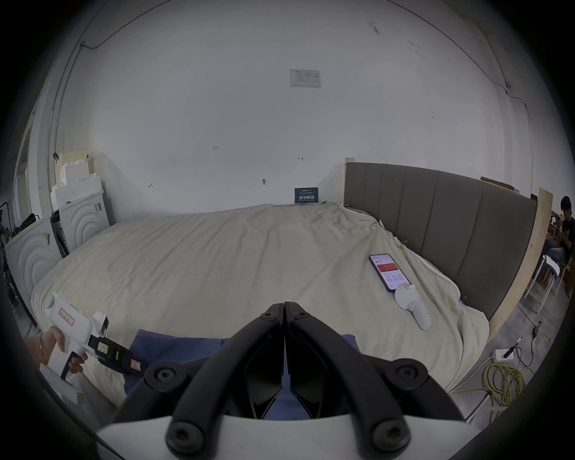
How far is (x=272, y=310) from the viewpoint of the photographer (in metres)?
0.096

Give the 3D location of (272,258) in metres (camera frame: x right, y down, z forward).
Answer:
(-0.050, 0.092, 0.551)

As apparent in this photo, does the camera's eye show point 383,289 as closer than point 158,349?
No

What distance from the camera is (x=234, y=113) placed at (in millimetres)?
982

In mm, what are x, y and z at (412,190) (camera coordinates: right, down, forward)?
(435, -138, 479)

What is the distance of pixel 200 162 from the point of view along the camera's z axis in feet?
3.565

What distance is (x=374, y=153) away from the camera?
116.4 centimetres

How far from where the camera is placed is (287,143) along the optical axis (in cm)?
110.3

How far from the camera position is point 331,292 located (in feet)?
1.312

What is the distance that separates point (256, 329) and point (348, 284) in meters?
0.398

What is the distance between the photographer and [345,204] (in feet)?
3.692

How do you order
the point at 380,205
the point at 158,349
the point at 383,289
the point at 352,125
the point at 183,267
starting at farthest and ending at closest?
the point at 352,125 > the point at 380,205 > the point at 183,267 > the point at 383,289 > the point at 158,349

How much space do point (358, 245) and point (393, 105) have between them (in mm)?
1351

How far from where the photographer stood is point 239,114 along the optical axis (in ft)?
3.247

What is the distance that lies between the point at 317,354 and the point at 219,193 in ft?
4.222

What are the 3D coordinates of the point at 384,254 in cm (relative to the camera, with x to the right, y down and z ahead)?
(32.4, 8.1, 51.0)

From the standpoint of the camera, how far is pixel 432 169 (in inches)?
48.05

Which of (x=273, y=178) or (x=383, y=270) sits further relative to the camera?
(x=273, y=178)

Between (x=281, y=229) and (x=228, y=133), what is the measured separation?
835mm

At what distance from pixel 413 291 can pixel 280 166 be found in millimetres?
1098

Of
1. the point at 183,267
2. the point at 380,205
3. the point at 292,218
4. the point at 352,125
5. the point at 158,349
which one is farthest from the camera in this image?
the point at 352,125

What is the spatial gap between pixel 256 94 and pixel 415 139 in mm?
1401

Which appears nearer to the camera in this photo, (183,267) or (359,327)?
(359,327)
